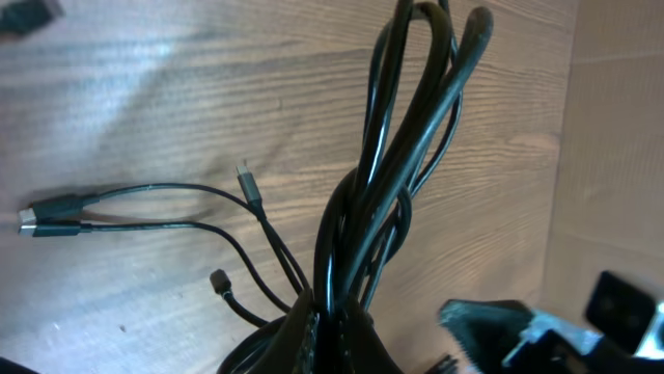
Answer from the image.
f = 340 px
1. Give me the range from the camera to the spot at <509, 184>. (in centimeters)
About 63.2 cm
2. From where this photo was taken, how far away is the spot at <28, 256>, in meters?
About 0.215 m
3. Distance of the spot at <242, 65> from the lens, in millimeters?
About 281 mm
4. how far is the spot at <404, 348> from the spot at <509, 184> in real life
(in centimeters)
About 35.9 cm
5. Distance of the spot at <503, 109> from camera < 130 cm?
Yes
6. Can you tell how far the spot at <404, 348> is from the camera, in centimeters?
About 50.3 cm
